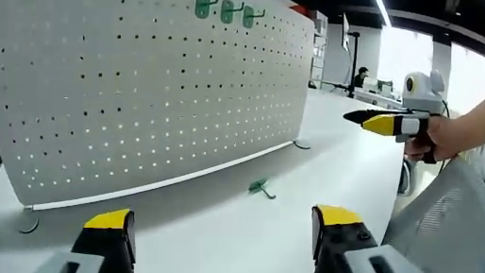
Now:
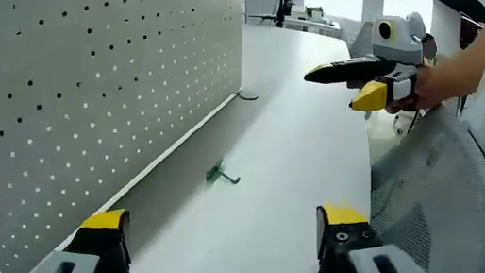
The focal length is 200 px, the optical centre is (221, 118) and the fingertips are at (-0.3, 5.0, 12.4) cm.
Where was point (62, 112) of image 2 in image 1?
[148, 101]
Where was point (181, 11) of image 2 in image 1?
[261, 61]
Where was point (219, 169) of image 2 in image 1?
[261, 186]
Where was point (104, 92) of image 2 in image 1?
[183, 100]
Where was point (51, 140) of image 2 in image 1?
[133, 116]
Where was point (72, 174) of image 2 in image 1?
[137, 147]
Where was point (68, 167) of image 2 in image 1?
[136, 141]
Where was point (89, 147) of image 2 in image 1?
[158, 135]
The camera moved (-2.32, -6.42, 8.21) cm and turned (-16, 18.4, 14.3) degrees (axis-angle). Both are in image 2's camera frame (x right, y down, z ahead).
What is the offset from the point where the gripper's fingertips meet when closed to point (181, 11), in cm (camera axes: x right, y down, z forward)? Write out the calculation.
Match in image 1: (261, 61)
Lens distortion: too large to triangulate
Estimated depth ~ 27.1 cm
Right of the camera ~ -6.1 cm
Down from the camera ~ -16.3 cm
Offset = (right, down, depth) - fingertips = (-6.1, -16.3, 27.1) - (-0.3, 5.0, 12.4) = (-5.8, -21.3, 14.7) cm
If I closed now, would that point be between the fingertips? no
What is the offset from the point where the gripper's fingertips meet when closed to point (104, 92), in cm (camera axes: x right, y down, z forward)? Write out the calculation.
Match in image 1: (183, 100)
Lens distortion: too large to triangulate
Estimated depth ~ 20.3 cm
Right of the camera ~ -13.6 cm
Down from the camera ~ -3.0 cm
Offset = (right, down, depth) - fingertips = (-13.6, -3.0, 20.3) - (-0.3, 5.0, 12.4) = (-13.3, -8.0, 7.9) cm
If I closed now, would that point be between the fingertips? no
